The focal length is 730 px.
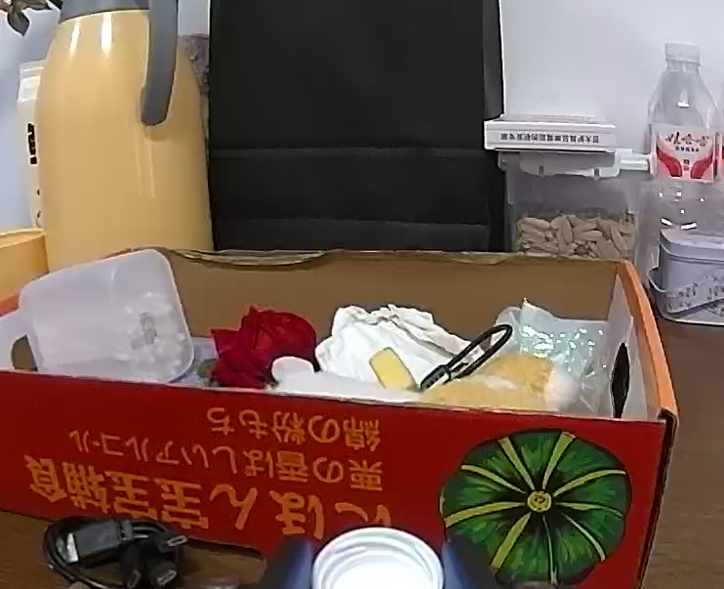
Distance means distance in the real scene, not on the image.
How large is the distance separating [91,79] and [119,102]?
0.03m

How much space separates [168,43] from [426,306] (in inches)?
10.22

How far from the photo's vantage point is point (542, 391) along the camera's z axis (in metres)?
0.27

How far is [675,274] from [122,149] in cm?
43.2

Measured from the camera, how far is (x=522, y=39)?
2.140 feet

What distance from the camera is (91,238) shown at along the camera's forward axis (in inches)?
20.86

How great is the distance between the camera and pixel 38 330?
0.35 metres

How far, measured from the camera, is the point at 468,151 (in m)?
0.57

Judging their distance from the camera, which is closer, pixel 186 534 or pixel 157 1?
pixel 186 534

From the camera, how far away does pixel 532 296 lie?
0.42 meters

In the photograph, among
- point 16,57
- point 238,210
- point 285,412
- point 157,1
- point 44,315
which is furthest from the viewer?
point 16,57

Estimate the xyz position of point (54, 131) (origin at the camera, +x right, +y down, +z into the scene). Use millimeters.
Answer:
(-238, -132, 521)

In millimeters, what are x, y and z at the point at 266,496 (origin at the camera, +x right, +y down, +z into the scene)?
(-33, 68, 239)

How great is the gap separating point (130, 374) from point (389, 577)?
0.750 ft

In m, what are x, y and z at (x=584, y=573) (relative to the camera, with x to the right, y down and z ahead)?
(0.072, 0.089, 0.214)

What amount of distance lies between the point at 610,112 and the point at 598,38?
72 millimetres

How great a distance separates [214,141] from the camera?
650 millimetres

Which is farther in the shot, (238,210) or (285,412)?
(238,210)

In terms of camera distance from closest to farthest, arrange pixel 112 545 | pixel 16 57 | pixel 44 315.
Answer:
pixel 112 545 → pixel 44 315 → pixel 16 57

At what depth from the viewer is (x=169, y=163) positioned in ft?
1.76

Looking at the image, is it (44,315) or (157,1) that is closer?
(44,315)

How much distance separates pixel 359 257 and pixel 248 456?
0.23m

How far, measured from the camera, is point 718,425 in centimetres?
35.4
